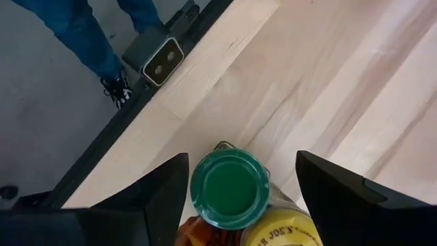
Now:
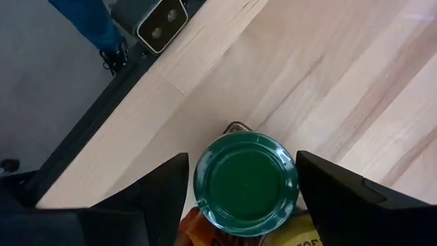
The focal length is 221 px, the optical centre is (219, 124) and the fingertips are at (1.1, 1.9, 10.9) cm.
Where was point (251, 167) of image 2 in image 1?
[233, 174]
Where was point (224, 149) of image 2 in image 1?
[212, 161]
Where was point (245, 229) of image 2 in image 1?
[231, 223]
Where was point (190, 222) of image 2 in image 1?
[189, 226]
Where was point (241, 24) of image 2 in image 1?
[227, 60]
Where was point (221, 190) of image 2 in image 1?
[211, 192]
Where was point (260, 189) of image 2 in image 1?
[241, 191]
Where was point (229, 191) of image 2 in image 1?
[218, 193]
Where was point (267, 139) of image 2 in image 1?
[245, 153]
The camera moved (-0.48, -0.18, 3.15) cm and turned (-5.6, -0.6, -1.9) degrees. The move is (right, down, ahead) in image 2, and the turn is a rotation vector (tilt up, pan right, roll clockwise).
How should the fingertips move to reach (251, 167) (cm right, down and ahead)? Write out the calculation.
In image 1: (233, 174)
Lens distortion: small
With the camera's turn undone = (233, 174) rotated by (5.6, 0.6, 1.9) degrees = (234, 152)
Shift in x = 234 - 251 = -17 px
Pixels from centre = 234 - 219 = 15 px
Depth = (focal length * move right - pixels from centre * move ahead) / shift = (221 * (-0.48) - 15 * 3.15) / (-17) = (-106.08 - 47.25) / (-17) = -153.33 / (-17) = 9.0 cm
Right of the camera = (x - centre x) * depth / focal length = (251 - 219) * 9.0 / 221 = 1.3 cm
Down from the camera = (y - centre y) * depth / focal length = (167 - 124) * 9.0 / 221 = 1.8 cm
From the fingertips = (right, down, depth) - fingertips = (1.3, 1.8, 9.0) - (1.1, 1.9, 10.9) = (0.2, -0.1, -1.9) cm
Between the fingers? yes
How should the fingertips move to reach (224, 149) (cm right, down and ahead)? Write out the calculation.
In image 1: (212, 161)
Lens distortion: small
With the camera's turn undone = (212, 161) rotated by (5.6, 0.6, 1.9) degrees = (214, 139)
Shift in x = 214 - 224 = -10 px
Pixels from centre = 214 - 219 = -5 px
Depth = (focal length * move right - pixels from centre * move ahead) / shift = (221 * (-0.48) - (-5) * 3.15) / (-10) = (-106.08 - (-15.75)) / (-10) = -90.33 / (-10) = 9.0 cm
Right of the camera = (x - centre x) * depth / focal length = (224 - 219) * 9.0 / 221 = 0.2 cm
Down from the camera = (y - centre y) * depth / focal length = (149 - 124) * 9.0 / 221 = 1.0 cm
From the fingertips = (right, down, depth) - fingertips = (0.2, 1.0, 9.0) - (1.1, 1.9, 10.9) = (-0.9, -0.9, -1.9) cm
Between the fingers? maybe
